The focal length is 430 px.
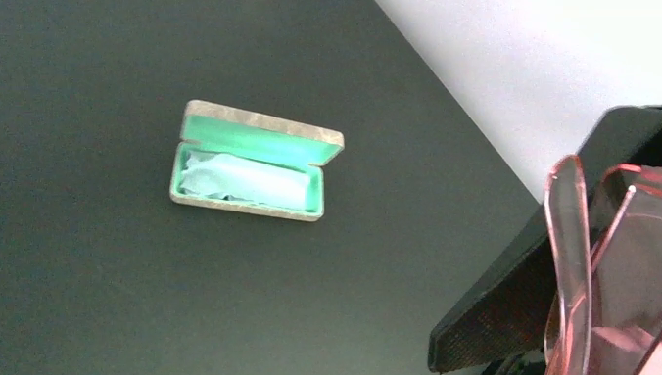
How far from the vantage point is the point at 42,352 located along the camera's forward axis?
343 millimetres

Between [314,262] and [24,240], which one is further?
[314,262]

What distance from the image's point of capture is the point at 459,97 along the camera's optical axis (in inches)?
30.57

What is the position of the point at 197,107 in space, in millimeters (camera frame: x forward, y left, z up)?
(401, 123, 74)

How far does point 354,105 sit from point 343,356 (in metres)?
0.336

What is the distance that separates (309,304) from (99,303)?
191mm

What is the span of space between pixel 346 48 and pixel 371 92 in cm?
8.5

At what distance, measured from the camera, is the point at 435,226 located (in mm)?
558

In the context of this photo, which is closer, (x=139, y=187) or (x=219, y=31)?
(x=139, y=187)

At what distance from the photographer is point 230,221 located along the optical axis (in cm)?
45.2

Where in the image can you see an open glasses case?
(255, 162)

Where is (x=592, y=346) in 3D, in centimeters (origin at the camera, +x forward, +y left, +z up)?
(8.7, -5.6, -3.4)

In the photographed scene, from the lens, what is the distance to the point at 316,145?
450 millimetres

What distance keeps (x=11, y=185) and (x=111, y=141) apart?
92 millimetres

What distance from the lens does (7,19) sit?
463mm

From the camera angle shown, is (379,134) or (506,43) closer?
(379,134)

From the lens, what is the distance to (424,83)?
2.257 ft

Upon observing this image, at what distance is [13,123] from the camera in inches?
16.35
